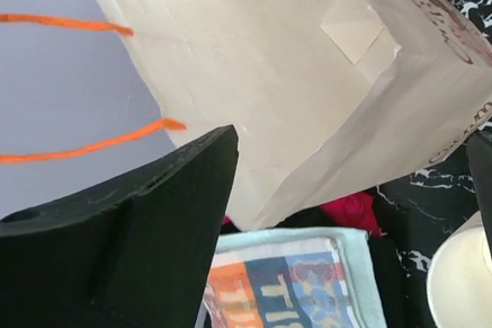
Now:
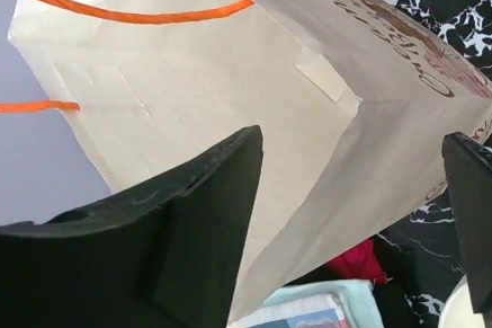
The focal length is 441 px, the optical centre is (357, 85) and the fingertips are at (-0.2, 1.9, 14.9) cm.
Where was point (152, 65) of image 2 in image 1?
[194, 5]
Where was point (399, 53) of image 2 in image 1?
[428, 18]
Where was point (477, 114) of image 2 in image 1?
[489, 87]
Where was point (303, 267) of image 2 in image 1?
[315, 200]
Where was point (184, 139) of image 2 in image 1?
[218, 75]
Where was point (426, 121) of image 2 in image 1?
[443, 84]
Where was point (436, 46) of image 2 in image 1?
[459, 20]
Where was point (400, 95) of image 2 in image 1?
[429, 52]
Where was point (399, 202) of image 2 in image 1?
[406, 157]
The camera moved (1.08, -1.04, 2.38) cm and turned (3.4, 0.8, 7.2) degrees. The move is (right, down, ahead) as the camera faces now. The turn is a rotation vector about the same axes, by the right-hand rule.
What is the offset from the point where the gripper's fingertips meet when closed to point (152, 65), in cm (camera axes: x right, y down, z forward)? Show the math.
In image 1: (194, 5)
Lens distortion: small
With the camera's turn undone = (194, 5) rotated by (-3.4, -0.8, -7.2) degrees = (181, 53)
Parallax in x = 181 − 152 = 29 px
Pixels from centre = 181 − 357 = -176 px
Depth = (focal length × move right − pixels from centre × move ahead) ÷ parallax = (441 × 1.08 − (-176) × 2.38) ÷ 29 = (476.28 − (-418.88)) ÷ 29 = 895.16 ÷ 29 = 30.9 cm
Right of the camera = (x − centre x) × depth ÷ focal length = (152 − 357) × 30.9 ÷ 441 = -14.4 cm
Down from the camera = (y − centre y) × depth ÷ focal length = (65 − 85) × 30.9 ÷ 441 = -1.4 cm
From the fingertips = (right, down, depth) − fingertips = (-14.4, -1.4, 30.9) − (-0.2, 1.9, 14.9) = (-14.2, -3.3, 16.0) cm
Would closing now pinch that exact spot? no
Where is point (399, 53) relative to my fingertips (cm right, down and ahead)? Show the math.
In image 1: (428, 18)
Lens distortion: small
With the camera's turn undone = (428, 18) rotated by (-3.4, -0.8, -7.2) degrees = (414, 37)
Parallax in y = 37 − 53 = -16 px
Pixels from centre = 37 − 85 = -48 px
Depth = (focal length × move down − pixels from centre × move ahead) ÷ parallax = (441 × (-1.04) − (-48) × 2.38) ÷ (-16) = (-458.64 − (-114.24)) ÷ (-16) = -344.4 ÷ (-16) = 21.5 cm
Right of the camera = (x − centre x) × depth ÷ focal length = (399 − 357) × 21.5 ÷ 441 = 2.0 cm
Down from the camera = (y − centre y) × depth ÷ focal length = (53 − 85) × 21.5 ÷ 441 = -1.6 cm
From the fingertips = (right, down, depth) − fingertips = (2.0, -1.6, 21.5) − (-0.2, 1.9, 14.9) = (2.2, -3.5, 6.6) cm
Would closing now pinch that exact spot? no
